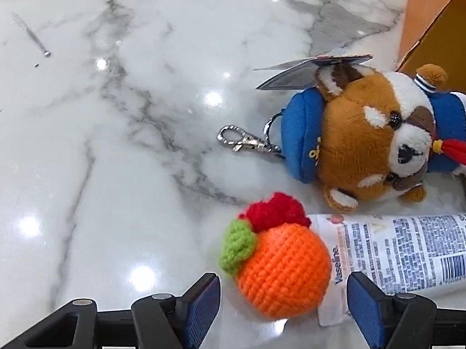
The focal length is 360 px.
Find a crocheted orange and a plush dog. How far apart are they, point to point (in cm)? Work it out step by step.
Crocheted orange: pixel (279, 265), depth ≈ 14.4 cm
Plush dog: pixel (390, 127), depth ≈ 15.6 cm
Offset across the image ≈ 7.7 cm
Depth offset = 15.6 − 14.4 = 1.2 cm
Straight-line distance = √(offset across the image² + depth offset²) = √(7.7² + 1.2²) = 7.8 cm
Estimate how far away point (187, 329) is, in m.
0.09
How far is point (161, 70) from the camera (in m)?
0.20
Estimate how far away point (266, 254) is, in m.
0.15
